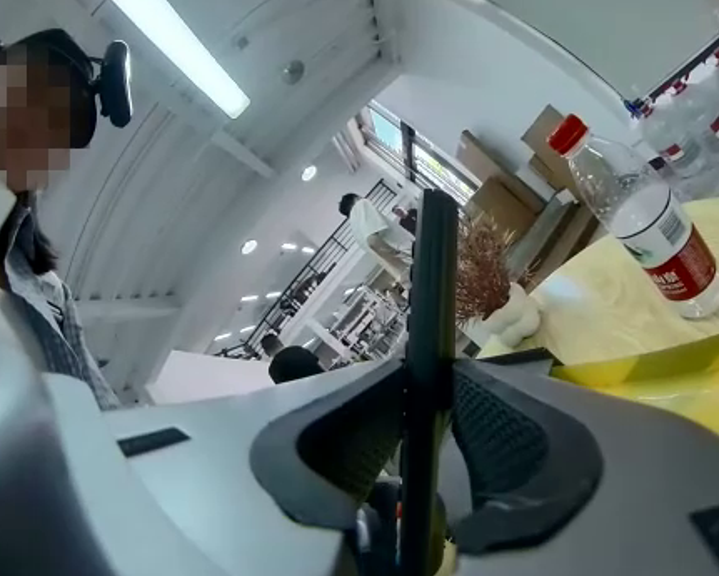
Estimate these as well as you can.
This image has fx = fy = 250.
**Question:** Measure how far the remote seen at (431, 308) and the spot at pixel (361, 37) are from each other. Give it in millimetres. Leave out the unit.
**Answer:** 3108

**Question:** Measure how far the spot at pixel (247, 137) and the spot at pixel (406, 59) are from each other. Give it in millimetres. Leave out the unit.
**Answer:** 1913

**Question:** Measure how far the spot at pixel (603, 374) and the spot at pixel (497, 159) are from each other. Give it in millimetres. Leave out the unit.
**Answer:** 2842

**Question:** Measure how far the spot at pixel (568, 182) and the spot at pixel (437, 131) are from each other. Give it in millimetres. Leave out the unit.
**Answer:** 1960

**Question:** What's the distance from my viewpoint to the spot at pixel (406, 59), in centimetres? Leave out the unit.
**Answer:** 210.6

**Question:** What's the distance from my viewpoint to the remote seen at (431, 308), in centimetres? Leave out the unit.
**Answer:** 9.7

